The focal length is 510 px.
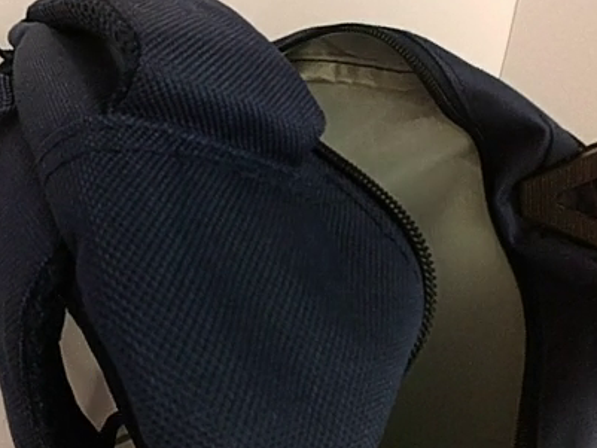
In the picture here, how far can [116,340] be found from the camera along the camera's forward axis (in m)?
0.071

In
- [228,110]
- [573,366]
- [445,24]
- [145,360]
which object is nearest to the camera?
[145,360]

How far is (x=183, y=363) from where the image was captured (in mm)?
72

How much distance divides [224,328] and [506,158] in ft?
0.484

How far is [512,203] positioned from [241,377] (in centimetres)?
15.3

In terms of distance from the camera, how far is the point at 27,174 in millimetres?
92

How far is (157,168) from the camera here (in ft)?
0.273

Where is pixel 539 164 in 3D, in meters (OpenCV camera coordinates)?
(0.095, -0.025, 0.185)

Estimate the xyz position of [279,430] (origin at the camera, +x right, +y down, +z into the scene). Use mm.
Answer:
(-3, 31, 73)

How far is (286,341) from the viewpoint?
8.0 centimetres

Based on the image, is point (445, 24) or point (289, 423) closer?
point (289, 423)

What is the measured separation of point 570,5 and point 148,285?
75.1cm

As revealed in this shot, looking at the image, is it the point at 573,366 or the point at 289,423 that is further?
the point at 573,366

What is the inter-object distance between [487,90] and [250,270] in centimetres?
13.5

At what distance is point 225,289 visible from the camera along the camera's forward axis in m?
0.080

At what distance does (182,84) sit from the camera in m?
0.089

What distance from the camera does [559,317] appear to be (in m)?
0.173

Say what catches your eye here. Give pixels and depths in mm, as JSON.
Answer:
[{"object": "bag", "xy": [232, 286], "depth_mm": 80}]
